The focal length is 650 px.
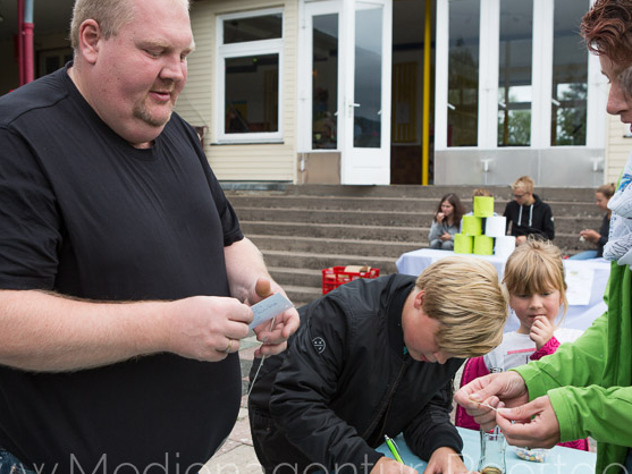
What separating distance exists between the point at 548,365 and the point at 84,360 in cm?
123

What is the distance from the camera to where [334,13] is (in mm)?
11411

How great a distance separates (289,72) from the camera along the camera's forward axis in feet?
38.8

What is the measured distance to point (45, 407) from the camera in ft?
4.92

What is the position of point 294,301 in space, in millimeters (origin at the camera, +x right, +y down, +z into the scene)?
(-293, 875, 8908)

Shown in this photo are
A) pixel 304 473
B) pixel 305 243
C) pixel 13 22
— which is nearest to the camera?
pixel 304 473

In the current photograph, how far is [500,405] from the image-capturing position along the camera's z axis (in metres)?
1.80

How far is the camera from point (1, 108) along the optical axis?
57.4 inches

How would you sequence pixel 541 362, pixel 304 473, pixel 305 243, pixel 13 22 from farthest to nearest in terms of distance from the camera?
pixel 13 22 → pixel 305 243 → pixel 304 473 → pixel 541 362

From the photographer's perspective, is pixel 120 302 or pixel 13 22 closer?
pixel 120 302

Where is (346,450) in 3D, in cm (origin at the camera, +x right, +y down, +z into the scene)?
(9, 65, 197)

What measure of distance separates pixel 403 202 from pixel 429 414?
797 centimetres

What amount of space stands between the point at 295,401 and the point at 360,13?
9.26 meters

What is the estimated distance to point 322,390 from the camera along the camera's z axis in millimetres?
2167

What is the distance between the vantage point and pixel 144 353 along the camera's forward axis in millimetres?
1411

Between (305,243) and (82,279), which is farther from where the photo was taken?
(305,243)

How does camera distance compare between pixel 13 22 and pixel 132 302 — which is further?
pixel 13 22

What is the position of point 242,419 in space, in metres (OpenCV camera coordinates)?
(-0.50, 1.24, 4.43)

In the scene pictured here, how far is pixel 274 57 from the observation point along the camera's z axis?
12.1m

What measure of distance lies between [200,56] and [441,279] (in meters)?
11.4

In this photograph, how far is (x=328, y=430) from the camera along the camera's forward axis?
6.67 feet

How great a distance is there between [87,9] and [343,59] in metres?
9.08

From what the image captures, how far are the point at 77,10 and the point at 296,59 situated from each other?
10430 mm
